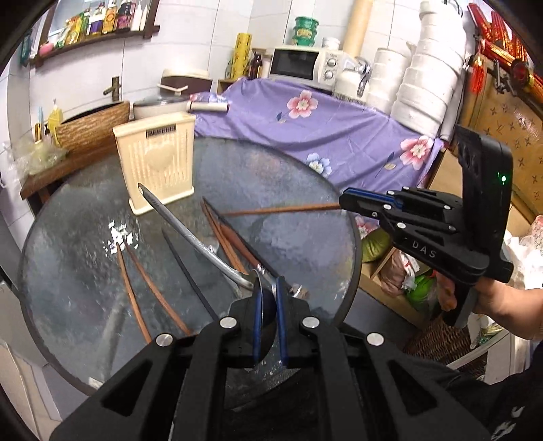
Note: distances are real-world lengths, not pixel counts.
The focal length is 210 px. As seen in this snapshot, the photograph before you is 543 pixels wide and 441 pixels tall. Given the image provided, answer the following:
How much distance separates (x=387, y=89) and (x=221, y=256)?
1.022m

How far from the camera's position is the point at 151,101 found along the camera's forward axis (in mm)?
679

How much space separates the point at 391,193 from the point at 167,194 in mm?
368

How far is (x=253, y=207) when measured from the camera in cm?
39.9

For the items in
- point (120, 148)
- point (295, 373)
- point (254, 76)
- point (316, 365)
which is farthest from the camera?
point (254, 76)

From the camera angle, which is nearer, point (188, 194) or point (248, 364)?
point (248, 364)

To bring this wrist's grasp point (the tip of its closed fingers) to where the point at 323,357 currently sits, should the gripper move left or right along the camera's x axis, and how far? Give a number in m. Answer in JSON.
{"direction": "right", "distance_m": 0.018}

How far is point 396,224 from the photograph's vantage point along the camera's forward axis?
0.139m

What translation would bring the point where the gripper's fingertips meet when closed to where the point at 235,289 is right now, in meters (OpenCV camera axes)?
(-0.046, 0.042, 0.124)

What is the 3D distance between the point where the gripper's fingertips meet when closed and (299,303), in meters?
0.038

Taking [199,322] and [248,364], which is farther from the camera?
[199,322]

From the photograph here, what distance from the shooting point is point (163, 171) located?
325mm

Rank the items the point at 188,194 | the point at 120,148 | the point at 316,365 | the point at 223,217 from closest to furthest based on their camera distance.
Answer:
the point at 316,365 → the point at 120,148 → the point at 223,217 → the point at 188,194

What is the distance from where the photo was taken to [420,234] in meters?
0.122

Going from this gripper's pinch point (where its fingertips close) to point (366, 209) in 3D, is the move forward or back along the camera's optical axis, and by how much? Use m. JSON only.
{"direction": "forward", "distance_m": 0.041}

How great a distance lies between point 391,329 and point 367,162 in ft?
2.980

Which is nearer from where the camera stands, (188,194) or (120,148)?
(120,148)

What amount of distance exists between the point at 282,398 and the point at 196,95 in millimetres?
1213

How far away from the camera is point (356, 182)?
0.819 meters

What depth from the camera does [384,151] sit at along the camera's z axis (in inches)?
28.15

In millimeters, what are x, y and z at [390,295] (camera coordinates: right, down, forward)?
(681, 379, 1004)

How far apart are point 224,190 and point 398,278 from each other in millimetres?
1002

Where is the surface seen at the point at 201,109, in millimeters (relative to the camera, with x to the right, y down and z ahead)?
(-322, -555, 809)

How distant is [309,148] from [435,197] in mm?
766

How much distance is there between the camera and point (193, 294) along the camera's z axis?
240 mm

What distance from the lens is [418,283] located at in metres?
0.885

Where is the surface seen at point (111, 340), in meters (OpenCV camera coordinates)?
(-0.188, 0.132, 0.164)
